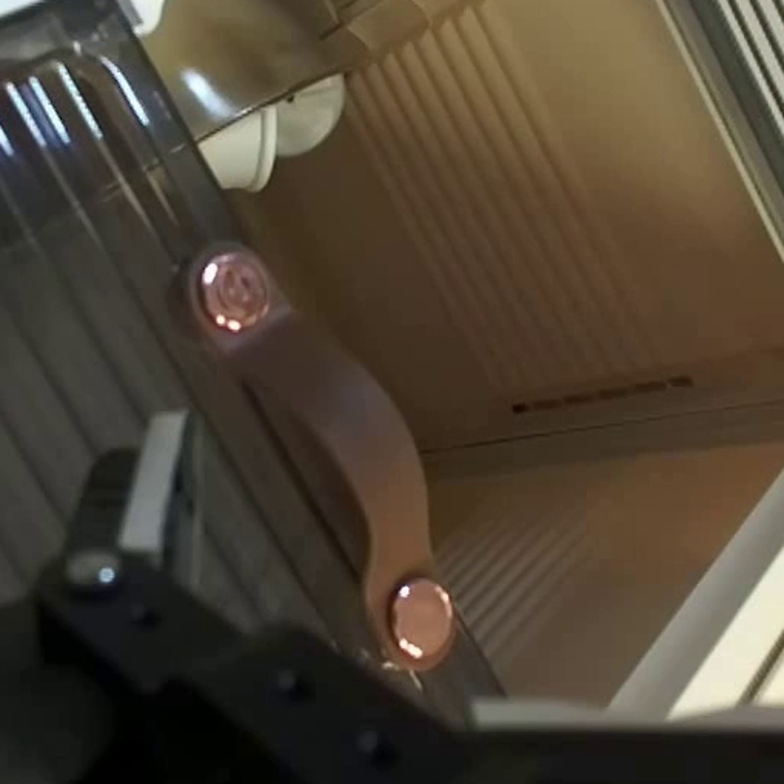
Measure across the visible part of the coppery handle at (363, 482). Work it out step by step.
Physical size ≈ 9.3 cm
Opposite edges: (223, 244), (453, 636)
Size in the image = sqrt((453 - 223)^2 + (636 - 244)^2) = 454 px
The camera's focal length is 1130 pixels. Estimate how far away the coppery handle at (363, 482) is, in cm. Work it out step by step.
Depth = focal length * physical size / size in the image = 1130 * 9.3 / 454 = 23.1 cm
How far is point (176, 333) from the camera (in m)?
0.220
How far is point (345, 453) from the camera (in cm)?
22.2
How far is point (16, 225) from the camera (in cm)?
20.6
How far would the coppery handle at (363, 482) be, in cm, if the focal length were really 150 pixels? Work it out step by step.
Depth = focal length * physical size / size in the image = 150 * 9.3 / 454 = 3.1 cm
